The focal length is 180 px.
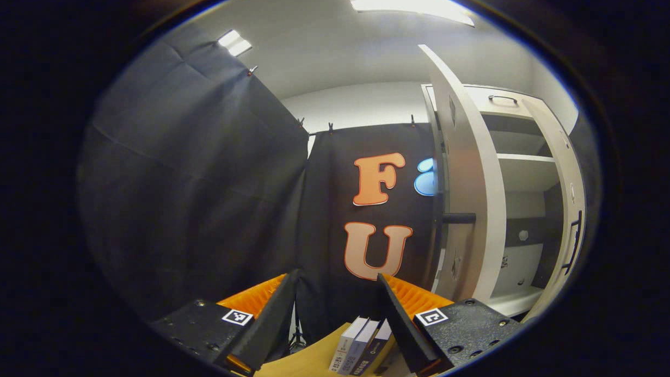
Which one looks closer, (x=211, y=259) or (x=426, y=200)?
(x=211, y=259)

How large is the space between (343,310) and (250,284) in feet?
1.834

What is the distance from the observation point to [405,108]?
133.4 cm

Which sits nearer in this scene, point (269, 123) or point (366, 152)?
point (269, 123)

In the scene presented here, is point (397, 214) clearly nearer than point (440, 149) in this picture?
No

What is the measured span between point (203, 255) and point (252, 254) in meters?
0.263

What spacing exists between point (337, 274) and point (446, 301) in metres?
0.907

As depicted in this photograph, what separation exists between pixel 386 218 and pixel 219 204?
767 millimetres

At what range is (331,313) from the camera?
0.781 m

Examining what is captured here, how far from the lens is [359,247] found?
2.835 ft

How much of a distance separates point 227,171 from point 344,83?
1.989m

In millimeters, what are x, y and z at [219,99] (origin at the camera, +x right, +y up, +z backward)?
(-442, 387, -472)

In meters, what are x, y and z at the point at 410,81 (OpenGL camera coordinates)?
(0.824, 1.345, -1.452)

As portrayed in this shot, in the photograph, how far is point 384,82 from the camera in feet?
5.391

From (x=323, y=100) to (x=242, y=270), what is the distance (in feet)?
6.472

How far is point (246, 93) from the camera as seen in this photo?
24.21 inches

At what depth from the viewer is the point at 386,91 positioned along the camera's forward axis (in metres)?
1.512

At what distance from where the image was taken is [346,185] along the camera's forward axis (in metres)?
1.031

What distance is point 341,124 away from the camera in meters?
1.317

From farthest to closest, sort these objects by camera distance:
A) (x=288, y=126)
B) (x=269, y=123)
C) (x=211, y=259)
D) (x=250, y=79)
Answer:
(x=288, y=126) → (x=269, y=123) → (x=250, y=79) → (x=211, y=259)

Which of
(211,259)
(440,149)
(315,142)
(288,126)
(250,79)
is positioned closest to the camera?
(440,149)

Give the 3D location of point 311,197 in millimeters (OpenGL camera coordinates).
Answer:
(-147, -61, -1062)

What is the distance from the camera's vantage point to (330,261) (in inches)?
35.24
